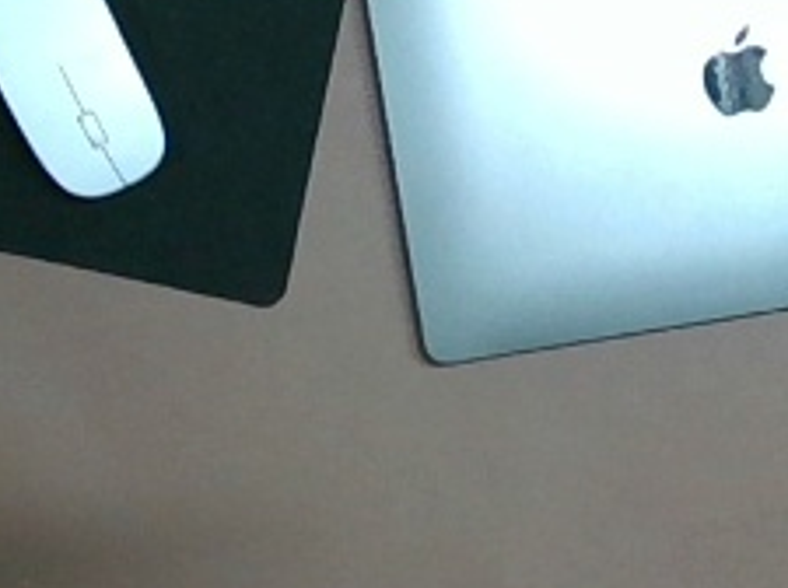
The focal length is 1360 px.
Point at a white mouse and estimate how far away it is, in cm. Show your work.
Position in the image: (40, 12)
Opposite edges: (6, 96), (123, 41)
Span in pixels = sqrt((123 - 6)^2 + (96 - 41)^2) = 129 px
Physical span: about 5.5 cm
Depth = focal length * physical span / span in pixels = 1360 * 5.5 / 129 = 58.0 cm
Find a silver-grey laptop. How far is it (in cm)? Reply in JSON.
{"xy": [730, 64], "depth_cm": 58.7}
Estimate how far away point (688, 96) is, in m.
0.590
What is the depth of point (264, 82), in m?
0.598
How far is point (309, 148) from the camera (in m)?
0.602
